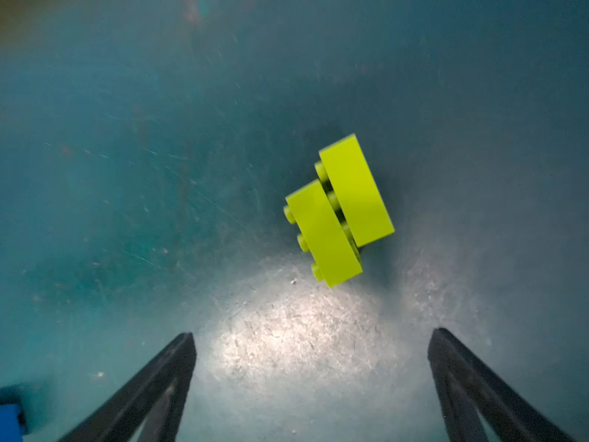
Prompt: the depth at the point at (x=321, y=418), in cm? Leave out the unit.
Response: 16.8

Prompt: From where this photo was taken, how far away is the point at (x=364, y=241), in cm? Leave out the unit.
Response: 11.9

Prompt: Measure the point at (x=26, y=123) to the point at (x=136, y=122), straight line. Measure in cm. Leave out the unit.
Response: 9.8

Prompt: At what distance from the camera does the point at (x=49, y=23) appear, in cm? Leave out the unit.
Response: 18.1

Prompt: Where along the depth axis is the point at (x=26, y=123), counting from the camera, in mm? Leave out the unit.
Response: 194

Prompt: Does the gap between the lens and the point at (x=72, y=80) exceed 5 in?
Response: yep

